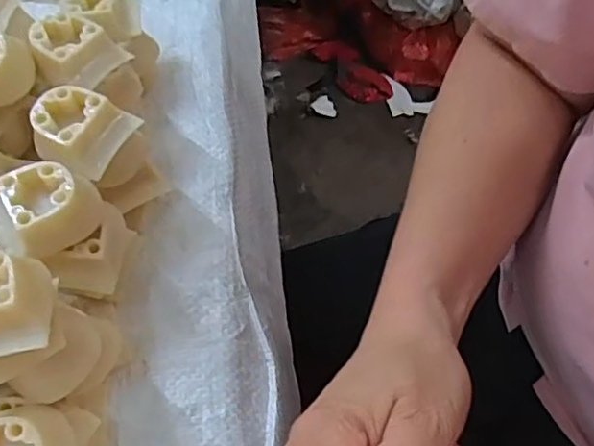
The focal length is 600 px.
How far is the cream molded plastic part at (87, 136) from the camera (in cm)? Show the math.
Opposite edges: (30, 109), (143, 162)
Actual span ≈ 5.8 cm
Span in the image = √((143 − 30)² + (162 − 109)²) = 125 px
Distance from the camera = focal length × actual span / span in the image = 600 × 5.8 / 125 = 27.8 cm
